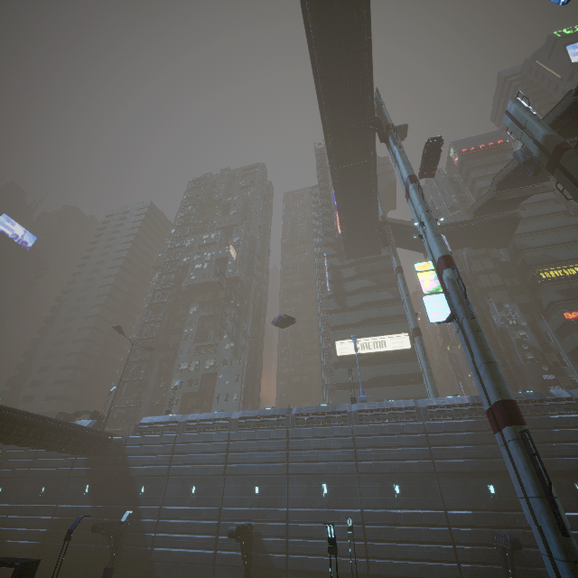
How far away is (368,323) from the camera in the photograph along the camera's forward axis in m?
45.3

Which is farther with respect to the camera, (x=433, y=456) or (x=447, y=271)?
(x=433, y=456)

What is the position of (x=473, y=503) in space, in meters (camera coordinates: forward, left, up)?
(21.03, -13.44, -15.61)

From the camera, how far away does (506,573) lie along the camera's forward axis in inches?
719

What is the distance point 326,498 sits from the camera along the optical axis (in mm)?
23531

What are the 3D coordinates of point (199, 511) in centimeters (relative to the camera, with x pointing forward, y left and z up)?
(2528, 786, -1947)

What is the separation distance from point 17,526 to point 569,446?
163ft

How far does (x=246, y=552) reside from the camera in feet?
72.5

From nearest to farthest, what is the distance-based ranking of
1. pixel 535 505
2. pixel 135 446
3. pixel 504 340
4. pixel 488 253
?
1. pixel 535 505
2. pixel 135 446
3. pixel 504 340
4. pixel 488 253

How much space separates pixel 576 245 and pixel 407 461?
133 ft

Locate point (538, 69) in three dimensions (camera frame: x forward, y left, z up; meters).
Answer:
(70.19, -60.65, 53.41)

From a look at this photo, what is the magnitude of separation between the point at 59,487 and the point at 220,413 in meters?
18.4

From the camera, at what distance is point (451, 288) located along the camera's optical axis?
681 inches

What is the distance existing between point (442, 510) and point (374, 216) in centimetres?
3567

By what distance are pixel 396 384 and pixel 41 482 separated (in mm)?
42566

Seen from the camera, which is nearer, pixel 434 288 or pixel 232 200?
pixel 434 288

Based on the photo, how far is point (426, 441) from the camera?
78.0ft

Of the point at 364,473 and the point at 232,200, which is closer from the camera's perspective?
the point at 364,473

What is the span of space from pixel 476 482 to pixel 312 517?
1272 cm

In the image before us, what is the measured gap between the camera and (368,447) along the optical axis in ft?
81.0

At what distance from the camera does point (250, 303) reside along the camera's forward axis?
187 ft

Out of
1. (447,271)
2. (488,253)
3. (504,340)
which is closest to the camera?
(447,271)

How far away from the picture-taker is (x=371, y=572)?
20266 mm
